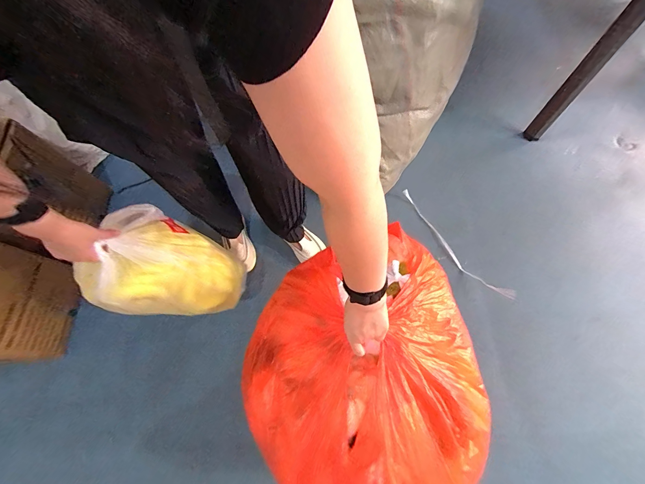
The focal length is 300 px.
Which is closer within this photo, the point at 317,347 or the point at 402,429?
the point at 402,429

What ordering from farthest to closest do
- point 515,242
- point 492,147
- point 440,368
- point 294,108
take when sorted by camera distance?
point 492,147
point 515,242
point 440,368
point 294,108

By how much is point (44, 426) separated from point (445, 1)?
1.979 m

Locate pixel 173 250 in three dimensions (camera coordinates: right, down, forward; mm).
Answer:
(-344, 19, 686)

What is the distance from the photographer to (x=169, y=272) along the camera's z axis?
66.3 centimetres

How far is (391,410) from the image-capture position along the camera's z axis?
0.532m

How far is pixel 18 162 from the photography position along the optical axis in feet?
1.552

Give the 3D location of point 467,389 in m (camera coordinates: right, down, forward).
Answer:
(0.288, 0.294, 0.593)

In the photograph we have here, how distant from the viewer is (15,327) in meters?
0.968

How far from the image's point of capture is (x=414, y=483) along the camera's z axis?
1.715 ft

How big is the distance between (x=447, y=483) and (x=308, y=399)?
0.925 ft

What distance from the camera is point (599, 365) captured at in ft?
2.923

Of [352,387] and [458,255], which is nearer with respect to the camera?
[352,387]

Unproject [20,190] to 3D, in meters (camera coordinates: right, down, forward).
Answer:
(-0.473, -0.080, 0.468)

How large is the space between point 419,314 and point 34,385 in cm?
173.1

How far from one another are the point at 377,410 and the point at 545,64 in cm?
150.2

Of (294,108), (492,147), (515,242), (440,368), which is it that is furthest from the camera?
(492,147)

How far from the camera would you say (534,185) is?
111.4 cm

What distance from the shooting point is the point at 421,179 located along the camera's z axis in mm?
1155

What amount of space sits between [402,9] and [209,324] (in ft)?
4.180

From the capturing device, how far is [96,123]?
51.7 cm

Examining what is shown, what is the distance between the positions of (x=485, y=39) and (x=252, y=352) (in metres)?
1.501

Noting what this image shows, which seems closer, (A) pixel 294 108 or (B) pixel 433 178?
(A) pixel 294 108
